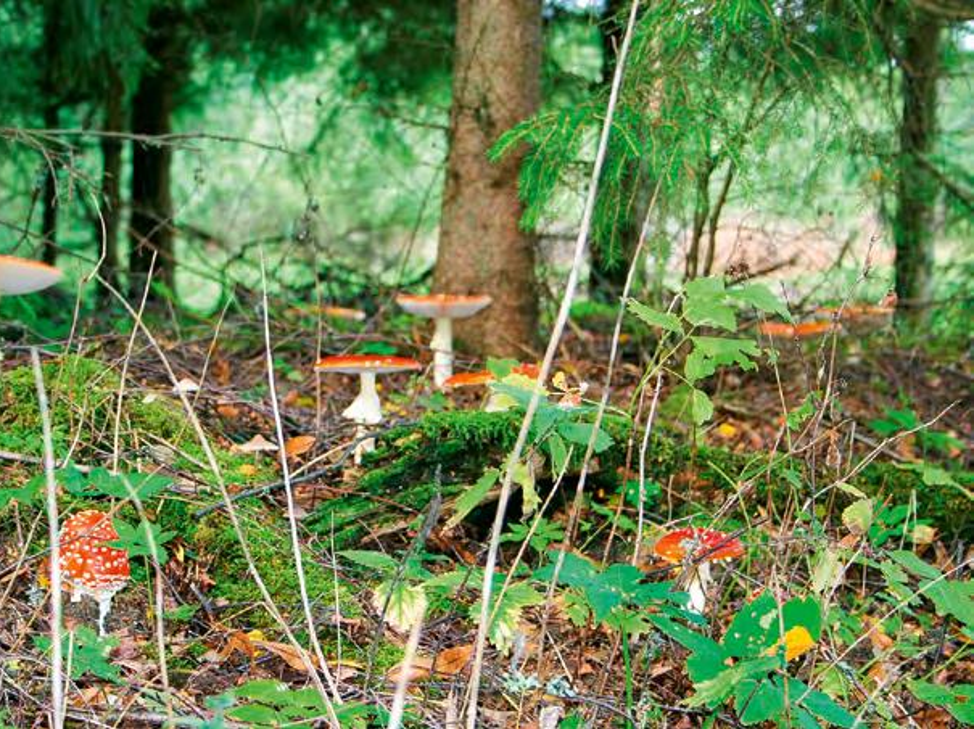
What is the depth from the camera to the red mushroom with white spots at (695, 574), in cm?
272.8
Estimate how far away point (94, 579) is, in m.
2.63
